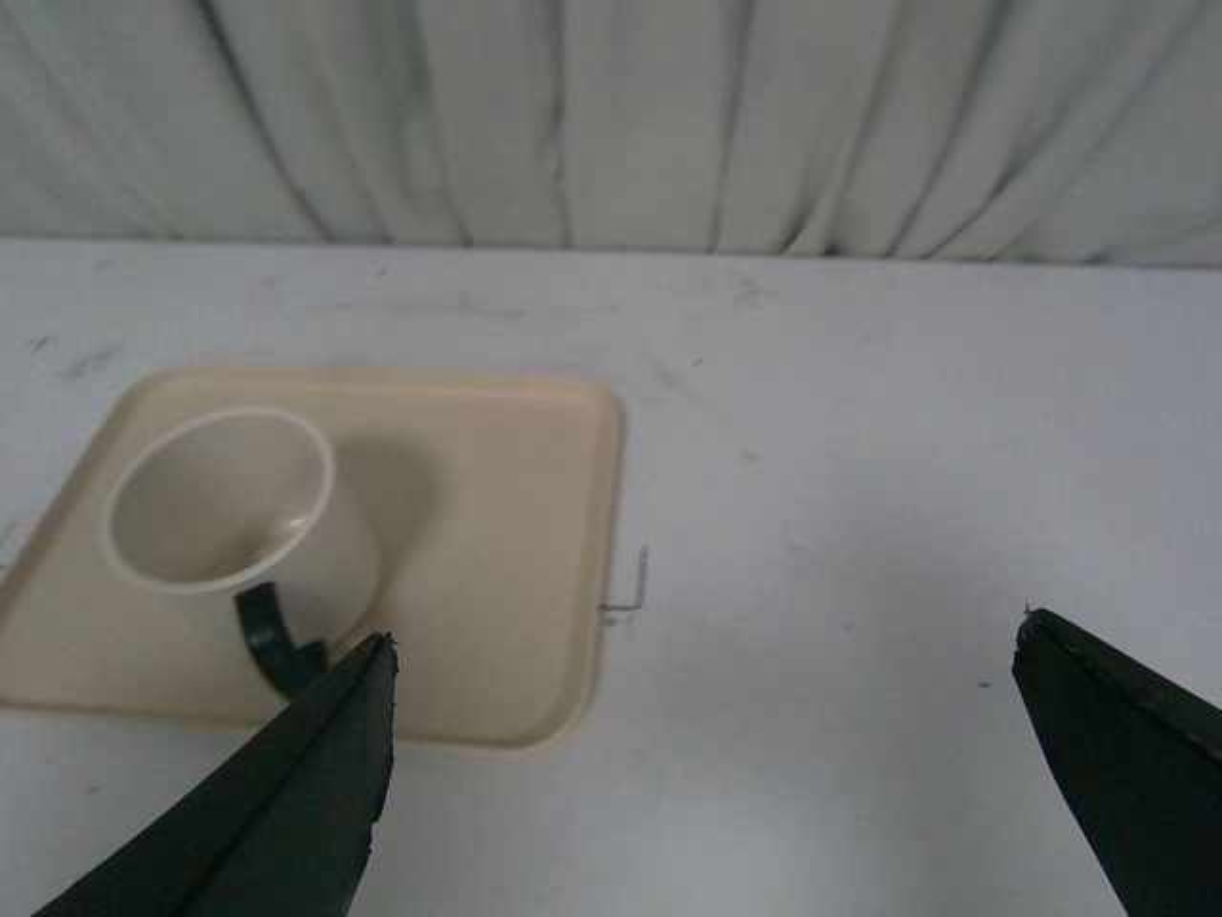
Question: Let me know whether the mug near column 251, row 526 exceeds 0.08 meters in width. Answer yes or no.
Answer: yes

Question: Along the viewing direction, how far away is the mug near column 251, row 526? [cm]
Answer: 39.8

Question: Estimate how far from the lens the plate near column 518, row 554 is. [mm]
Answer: 394

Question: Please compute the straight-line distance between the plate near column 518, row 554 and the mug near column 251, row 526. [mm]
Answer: 142

